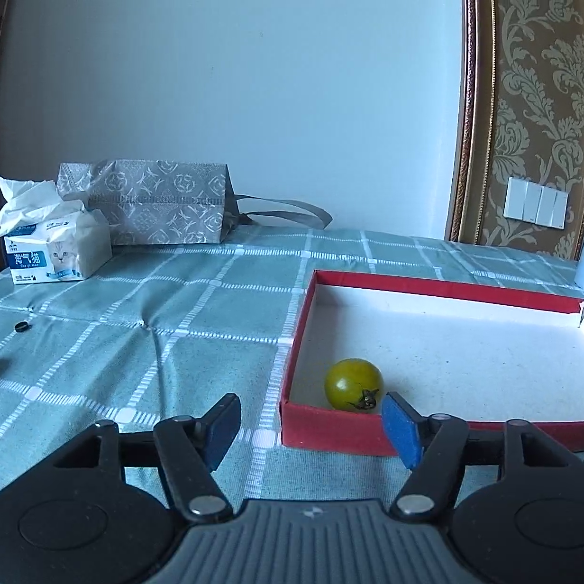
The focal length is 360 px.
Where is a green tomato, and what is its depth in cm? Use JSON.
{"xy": [351, 381], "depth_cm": 19.3}
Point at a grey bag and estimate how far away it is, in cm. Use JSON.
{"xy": [151, 202], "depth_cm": 46.2}
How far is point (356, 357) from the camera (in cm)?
26.6
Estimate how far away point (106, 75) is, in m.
0.598
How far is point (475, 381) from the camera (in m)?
0.243
